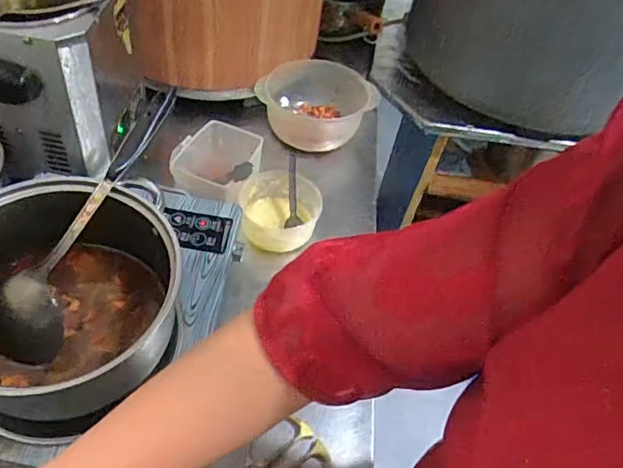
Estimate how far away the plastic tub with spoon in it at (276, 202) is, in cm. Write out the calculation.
Edge pixels: (238, 203), (323, 203)
Real size ≈ 11.6 cm
Size in the image = 323 - 238 = 85 px
Focal length ≈ 530 px
Depth = focal length · real size / size in the image = 530 · 11.6 / 85 = 72.3 cm
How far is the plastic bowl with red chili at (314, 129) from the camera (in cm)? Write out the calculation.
Edge pixels: (255, 94), (379, 94)
Real size ≈ 20.3 cm
Size in the image = 379 - 255 = 124 px
Depth = focal length · real size / size in the image = 530 · 20.3 / 124 = 86.8 cm
